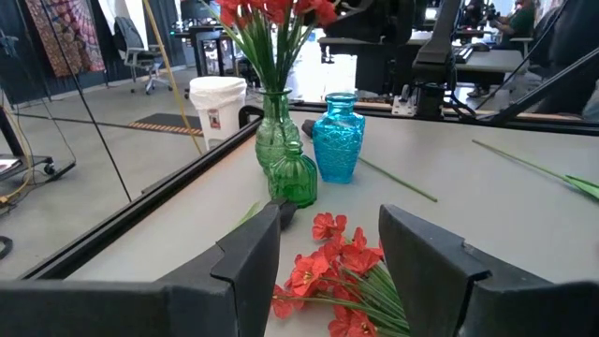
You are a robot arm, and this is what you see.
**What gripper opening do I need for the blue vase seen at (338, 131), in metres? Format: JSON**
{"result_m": 0.069}

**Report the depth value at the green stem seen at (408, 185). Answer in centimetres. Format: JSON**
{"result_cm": 45.0}

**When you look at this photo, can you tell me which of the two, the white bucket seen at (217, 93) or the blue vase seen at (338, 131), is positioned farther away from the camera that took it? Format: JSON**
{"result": "white bucket"}

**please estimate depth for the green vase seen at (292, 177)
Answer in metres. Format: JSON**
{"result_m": 0.395}

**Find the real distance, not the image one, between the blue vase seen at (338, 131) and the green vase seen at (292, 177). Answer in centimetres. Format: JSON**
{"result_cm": 9.3}

